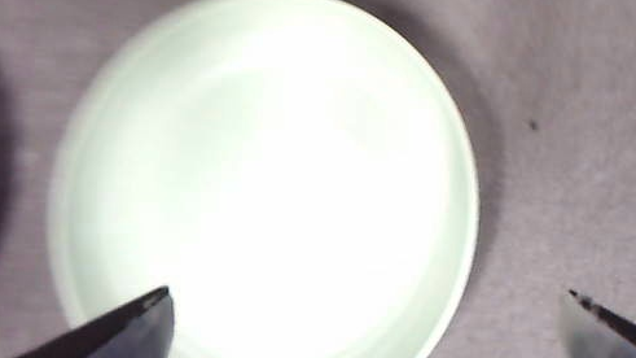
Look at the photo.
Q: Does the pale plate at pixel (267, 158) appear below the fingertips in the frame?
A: no
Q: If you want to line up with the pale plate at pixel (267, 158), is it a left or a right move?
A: left
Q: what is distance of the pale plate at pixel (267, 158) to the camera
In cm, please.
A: 28.8cm
